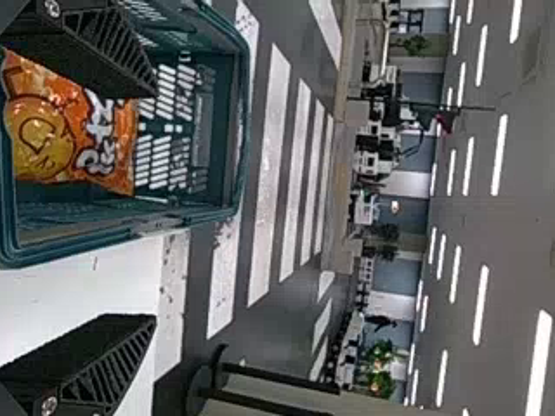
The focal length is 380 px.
- Check the photo: how much farther is the spot at pixel (x=481, y=66) than the spot at pixel (x=550, y=214) in cm? Number only.
= 396
- ok so the spot at pixel (x=429, y=37) and the spot at pixel (x=182, y=299), which one is further away from the camera in this shot
= spot at pixel (x=429, y=37)
- Please report the distance between the lens and the spot at pixel (x=188, y=177). Use cm. Number only.
= 46
- Find the real distance, not the image one, between the spot at pixel (x=481, y=66) and the spot at pixel (x=188, y=177). Use cm. Number only.
= 891
- What depth does the camera see the spot at pixel (x=156, y=241) at in cm? Number only.
= 58
